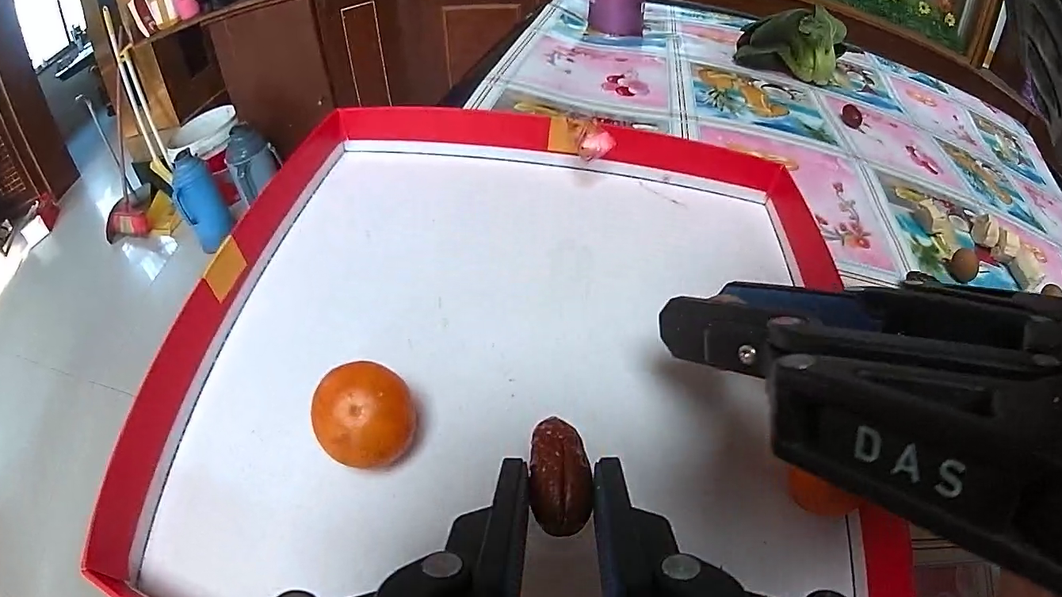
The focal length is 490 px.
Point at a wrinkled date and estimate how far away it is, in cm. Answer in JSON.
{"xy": [559, 482], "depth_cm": 11.6}
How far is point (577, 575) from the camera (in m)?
0.133
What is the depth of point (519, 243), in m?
0.214
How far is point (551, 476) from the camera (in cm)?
11.7
